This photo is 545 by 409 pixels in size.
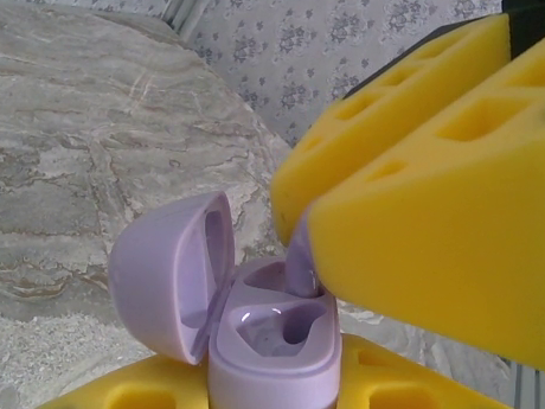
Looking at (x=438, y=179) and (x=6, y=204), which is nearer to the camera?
(x=438, y=179)

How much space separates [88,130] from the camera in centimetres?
43.4

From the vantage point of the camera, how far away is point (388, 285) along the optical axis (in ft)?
0.204

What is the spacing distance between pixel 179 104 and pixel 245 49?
0.800ft

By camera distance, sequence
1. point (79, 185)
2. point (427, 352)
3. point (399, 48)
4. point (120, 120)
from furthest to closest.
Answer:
point (399, 48) > point (427, 352) > point (120, 120) > point (79, 185)

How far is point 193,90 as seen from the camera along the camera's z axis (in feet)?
2.028

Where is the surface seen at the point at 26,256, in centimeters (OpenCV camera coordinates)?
(-16.7, 3.5, 30.9)

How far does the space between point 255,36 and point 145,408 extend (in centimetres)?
74.2

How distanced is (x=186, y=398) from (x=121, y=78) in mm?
524

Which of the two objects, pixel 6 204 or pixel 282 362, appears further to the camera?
pixel 6 204

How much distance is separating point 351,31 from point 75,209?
18.88 inches

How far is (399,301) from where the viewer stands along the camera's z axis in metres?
0.062

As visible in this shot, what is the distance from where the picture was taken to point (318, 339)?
0.067m

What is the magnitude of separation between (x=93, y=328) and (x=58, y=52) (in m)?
0.330

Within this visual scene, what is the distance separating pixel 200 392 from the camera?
0.216 ft

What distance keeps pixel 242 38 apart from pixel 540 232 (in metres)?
0.768

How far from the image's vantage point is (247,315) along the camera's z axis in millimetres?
71

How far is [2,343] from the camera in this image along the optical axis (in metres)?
0.264

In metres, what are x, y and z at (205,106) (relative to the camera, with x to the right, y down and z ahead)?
(-0.089, -0.130, 0.608)

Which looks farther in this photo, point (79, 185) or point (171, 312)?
point (79, 185)

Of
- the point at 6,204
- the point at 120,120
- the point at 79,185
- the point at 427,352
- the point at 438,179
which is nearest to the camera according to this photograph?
the point at 438,179

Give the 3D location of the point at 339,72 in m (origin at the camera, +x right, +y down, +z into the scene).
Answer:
(0.099, -0.196, 0.691)

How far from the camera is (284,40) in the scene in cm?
72.1
